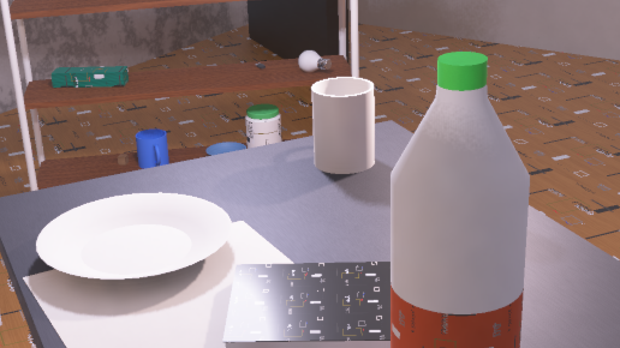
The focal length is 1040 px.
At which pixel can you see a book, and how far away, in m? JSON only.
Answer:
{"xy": [310, 310], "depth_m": 0.952}

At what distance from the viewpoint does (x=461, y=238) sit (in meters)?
0.652

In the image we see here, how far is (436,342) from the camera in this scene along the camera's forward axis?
0.685 meters

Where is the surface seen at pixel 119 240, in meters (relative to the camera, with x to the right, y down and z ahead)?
(-0.209, 0.073, 1.132)

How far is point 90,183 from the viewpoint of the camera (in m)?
1.298

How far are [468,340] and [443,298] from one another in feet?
0.113

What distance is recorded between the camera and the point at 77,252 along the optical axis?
43.50 inches

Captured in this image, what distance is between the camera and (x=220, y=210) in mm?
1149

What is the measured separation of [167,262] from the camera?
1080 millimetres

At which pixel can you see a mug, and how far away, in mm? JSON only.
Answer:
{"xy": [343, 125], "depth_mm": 1269}

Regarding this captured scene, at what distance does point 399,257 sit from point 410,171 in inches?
2.39

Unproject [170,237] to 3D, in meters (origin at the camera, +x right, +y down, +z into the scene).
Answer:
(-0.153, 0.069, 1.136)

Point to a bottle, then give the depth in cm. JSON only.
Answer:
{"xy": [459, 287], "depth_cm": 66.6}

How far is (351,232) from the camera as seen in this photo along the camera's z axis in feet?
3.747

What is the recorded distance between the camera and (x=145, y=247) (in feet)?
3.652
